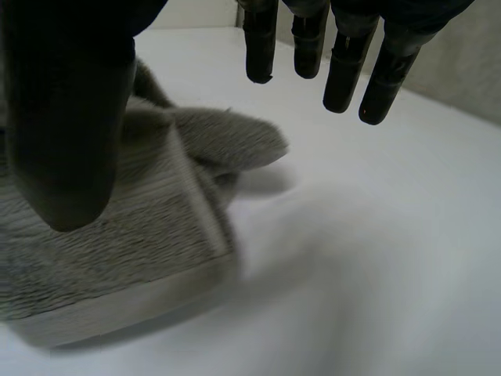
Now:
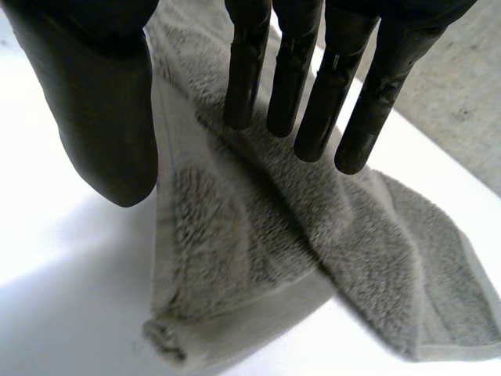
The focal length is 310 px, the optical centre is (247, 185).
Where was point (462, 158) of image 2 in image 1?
out of view
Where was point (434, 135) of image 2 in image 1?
out of view
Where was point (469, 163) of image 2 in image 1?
out of view
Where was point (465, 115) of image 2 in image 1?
out of view
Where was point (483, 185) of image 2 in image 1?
out of view
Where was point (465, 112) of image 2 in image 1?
out of view
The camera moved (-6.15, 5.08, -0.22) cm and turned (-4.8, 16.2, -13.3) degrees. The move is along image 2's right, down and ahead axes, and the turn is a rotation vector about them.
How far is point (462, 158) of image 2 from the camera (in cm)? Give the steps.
Same point in image 1: out of view, so can't triangulate
Depth by eye ~ 61.9 cm
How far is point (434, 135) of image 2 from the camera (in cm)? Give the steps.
Same point in image 1: out of view, so can't triangulate
Depth by eye ~ 64.1 cm
